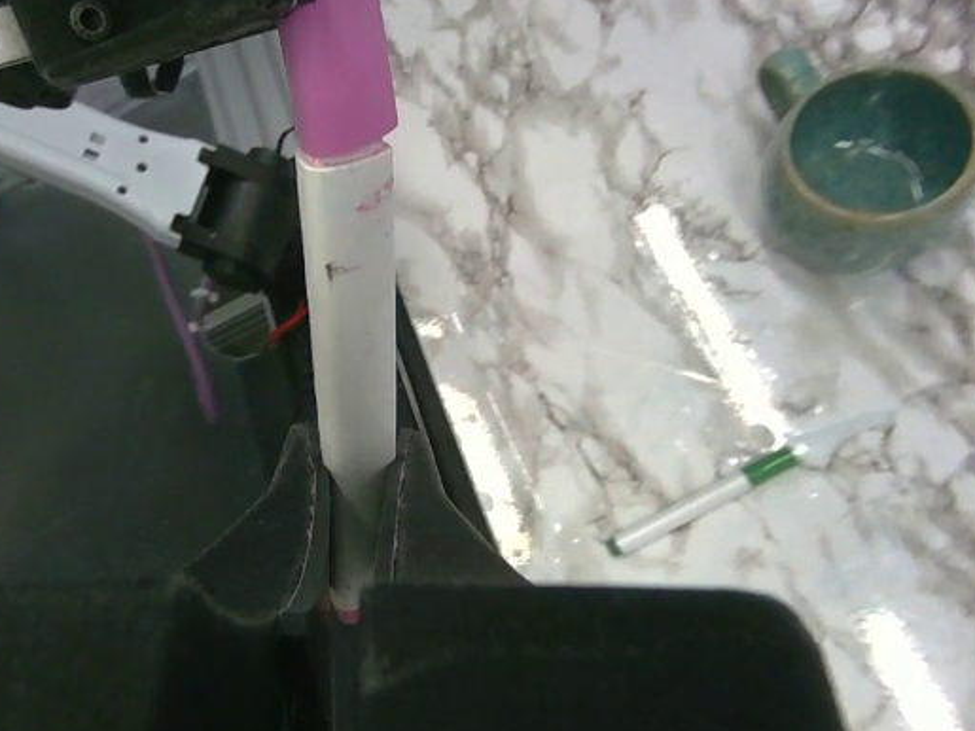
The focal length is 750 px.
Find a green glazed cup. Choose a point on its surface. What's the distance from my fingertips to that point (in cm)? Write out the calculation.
Where the fingertips would meet: at (370, 447), depth ≈ 14.9 cm
Green glazed cup: at (881, 146), depth ≈ 45.1 cm
Forward = object depth − fingertip depth = 45.1 − 14.9 = 30.2 cm
Right of the fingertips ≈ 30.1 cm
Down from the fingertips ≈ -14.4 cm
Total distance = √(forward² + right² + down²) = √(30.2² + 30.1² + (-14.4)²) = 45.0 cm
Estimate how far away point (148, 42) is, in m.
0.104
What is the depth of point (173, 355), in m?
0.634
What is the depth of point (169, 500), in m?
0.599
